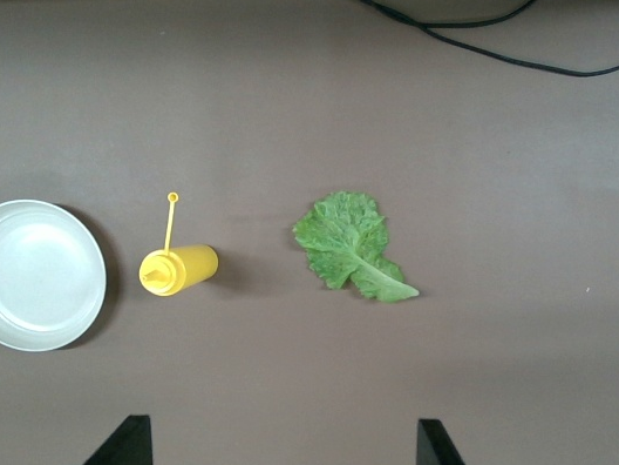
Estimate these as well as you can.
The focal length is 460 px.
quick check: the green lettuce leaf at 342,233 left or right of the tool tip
right

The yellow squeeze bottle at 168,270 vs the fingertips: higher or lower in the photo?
higher

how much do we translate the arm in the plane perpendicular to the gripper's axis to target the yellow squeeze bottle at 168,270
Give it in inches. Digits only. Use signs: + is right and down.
(-5.3, -0.8)

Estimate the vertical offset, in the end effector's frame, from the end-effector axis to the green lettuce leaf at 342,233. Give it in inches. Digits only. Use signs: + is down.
-2.0

